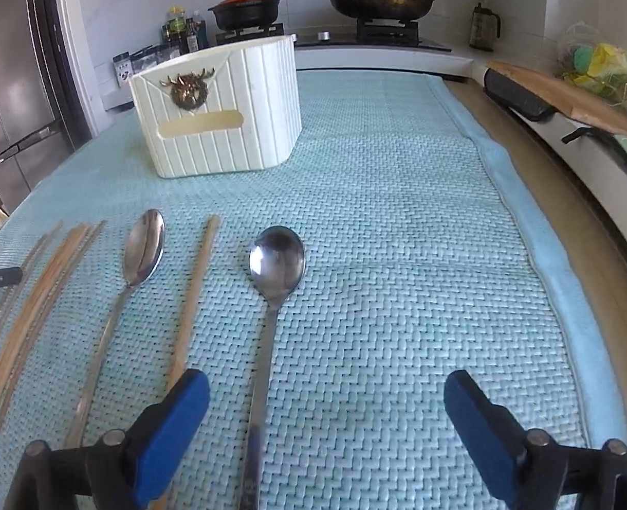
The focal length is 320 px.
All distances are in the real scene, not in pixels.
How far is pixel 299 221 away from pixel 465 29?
123.2 cm

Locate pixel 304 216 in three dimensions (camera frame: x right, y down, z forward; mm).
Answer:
(-7, -30, 241)

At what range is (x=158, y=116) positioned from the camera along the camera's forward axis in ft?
0.88

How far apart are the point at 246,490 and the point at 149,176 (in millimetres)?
349

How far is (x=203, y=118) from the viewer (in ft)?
0.88

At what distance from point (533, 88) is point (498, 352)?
414 millimetres

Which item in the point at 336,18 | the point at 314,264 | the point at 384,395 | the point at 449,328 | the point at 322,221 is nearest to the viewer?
the point at 384,395

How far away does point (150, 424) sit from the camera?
0.223 ft

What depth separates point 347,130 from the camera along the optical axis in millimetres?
367

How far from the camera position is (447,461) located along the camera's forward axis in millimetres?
108

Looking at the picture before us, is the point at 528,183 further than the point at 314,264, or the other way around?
the point at 528,183

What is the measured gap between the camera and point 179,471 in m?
0.11

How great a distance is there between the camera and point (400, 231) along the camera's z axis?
0.22 m

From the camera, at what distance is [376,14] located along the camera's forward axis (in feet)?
2.23

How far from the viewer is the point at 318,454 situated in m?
0.12

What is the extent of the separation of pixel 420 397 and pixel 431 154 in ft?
0.84

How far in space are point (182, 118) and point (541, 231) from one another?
0.34 metres

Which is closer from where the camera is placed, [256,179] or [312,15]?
[256,179]

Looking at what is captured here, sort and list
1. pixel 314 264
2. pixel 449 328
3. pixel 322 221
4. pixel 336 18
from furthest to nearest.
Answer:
pixel 336 18 > pixel 322 221 > pixel 314 264 > pixel 449 328

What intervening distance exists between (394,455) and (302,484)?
0.139 feet

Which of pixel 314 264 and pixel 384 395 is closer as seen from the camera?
pixel 384 395

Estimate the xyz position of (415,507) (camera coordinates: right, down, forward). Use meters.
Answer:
(0.042, 0.104, 0.096)

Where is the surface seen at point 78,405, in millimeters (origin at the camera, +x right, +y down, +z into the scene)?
(-145, 87, 136)
